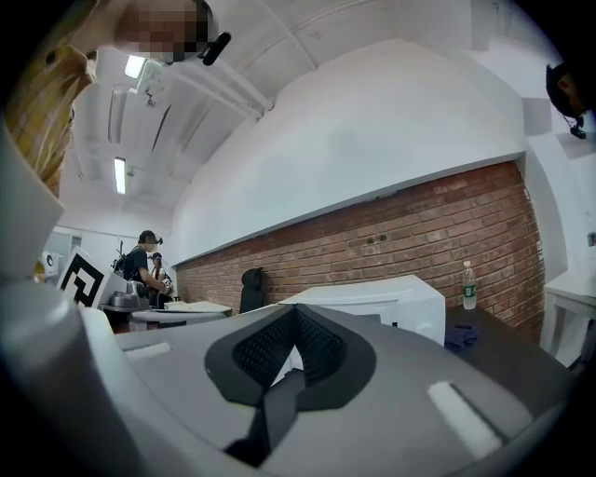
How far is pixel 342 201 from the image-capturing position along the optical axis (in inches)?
28.65

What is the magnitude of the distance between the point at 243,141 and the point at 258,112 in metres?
0.384

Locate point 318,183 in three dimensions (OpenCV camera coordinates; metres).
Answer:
(0.120, -0.315, 0.818)

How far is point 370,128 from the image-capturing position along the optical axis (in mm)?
663

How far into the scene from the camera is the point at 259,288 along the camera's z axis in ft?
3.320

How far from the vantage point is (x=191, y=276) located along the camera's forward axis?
2220mm

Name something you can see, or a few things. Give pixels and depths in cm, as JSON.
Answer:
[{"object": "microwave", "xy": [372, 303], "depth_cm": 28.8}]

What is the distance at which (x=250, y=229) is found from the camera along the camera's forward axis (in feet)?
3.648

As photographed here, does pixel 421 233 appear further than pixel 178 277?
No

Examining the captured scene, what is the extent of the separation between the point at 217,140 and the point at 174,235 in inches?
102.81

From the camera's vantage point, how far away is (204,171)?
2.106m

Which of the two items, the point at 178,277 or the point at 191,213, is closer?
the point at 191,213

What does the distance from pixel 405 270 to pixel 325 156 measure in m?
0.804

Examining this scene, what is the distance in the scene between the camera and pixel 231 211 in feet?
4.366

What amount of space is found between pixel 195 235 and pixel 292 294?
1875mm

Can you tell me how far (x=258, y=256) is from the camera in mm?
1218

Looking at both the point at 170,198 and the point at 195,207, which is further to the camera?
the point at 170,198

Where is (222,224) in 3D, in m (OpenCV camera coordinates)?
(-0.823, -0.109, 1.409)
